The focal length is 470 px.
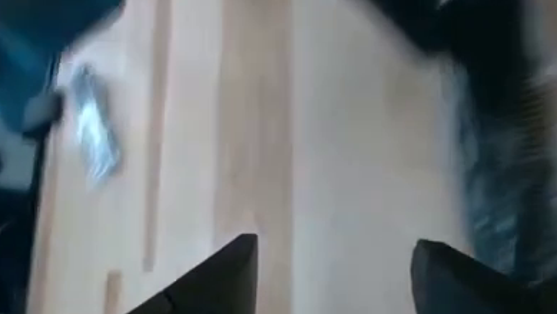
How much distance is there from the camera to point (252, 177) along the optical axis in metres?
0.204

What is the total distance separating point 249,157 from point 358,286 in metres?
0.078

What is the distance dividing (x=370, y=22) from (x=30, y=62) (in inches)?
4.80

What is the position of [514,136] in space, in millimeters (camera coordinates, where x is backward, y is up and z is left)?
(-135, 6, -70)

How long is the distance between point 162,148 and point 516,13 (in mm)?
179

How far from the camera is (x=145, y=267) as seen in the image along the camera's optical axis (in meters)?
0.241

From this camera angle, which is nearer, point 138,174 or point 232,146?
point 232,146

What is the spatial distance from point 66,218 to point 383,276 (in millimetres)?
234

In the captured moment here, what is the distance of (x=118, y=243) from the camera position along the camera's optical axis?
262 mm

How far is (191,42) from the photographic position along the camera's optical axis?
0.257 m

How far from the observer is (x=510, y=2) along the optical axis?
5.70 inches

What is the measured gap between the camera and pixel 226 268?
8.3 cm

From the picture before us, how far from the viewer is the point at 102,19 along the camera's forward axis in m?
0.103

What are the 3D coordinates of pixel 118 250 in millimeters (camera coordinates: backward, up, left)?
(-260, -52, 89)

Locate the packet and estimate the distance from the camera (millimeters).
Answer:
(520, 159), 133 millimeters

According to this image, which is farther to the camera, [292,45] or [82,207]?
[82,207]

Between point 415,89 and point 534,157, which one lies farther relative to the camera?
point 415,89

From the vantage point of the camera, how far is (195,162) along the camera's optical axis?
23.2 centimetres
